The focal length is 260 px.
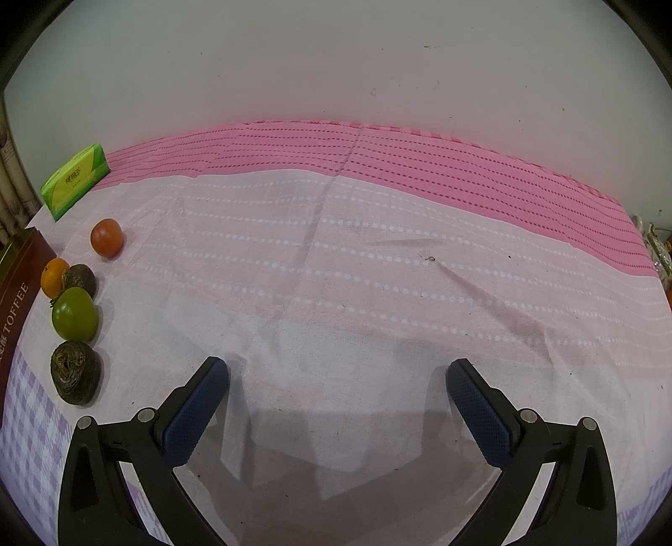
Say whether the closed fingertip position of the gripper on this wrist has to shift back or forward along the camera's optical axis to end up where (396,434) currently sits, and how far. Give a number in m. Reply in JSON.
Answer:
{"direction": "back", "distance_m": 0.035}

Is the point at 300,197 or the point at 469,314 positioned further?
the point at 300,197

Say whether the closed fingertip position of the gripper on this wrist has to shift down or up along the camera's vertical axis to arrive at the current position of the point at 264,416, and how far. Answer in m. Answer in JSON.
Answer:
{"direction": "down", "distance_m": 0.020}

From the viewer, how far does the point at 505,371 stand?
0.109m

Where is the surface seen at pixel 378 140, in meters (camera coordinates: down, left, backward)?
(-0.161, -0.045, -0.254)

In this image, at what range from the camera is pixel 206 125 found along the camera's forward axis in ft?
1.011

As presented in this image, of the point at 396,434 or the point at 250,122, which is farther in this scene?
the point at 250,122

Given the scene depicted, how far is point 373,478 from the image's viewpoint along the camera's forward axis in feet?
0.272

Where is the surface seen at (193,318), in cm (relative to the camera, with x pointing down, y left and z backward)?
(1.9, 8.0, -12.7)

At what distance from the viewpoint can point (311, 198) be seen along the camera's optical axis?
0.607ft

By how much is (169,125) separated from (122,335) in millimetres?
389

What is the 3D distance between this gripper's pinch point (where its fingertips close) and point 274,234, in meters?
0.089

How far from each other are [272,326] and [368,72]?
303 millimetres

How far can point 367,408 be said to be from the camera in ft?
0.333

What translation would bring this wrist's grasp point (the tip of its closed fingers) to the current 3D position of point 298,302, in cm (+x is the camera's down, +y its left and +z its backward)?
(-2.7, 2.1, -0.4)

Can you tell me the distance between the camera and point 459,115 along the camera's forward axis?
0.246 metres

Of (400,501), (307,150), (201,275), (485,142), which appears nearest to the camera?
(400,501)

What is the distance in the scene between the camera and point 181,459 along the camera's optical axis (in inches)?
2.22

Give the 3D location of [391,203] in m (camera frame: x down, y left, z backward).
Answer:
(-0.061, -0.040, -0.184)

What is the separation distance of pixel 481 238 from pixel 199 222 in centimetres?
21.1

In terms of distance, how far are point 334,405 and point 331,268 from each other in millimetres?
75

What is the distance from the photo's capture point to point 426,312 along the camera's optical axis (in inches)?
5.09

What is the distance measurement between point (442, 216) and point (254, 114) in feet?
0.970

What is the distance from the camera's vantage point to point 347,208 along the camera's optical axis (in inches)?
6.96

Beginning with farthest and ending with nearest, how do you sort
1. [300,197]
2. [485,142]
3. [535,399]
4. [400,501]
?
[485,142], [300,197], [535,399], [400,501]

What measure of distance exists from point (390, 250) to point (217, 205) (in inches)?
5.54

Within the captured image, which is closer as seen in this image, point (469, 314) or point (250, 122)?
point (469, 314)
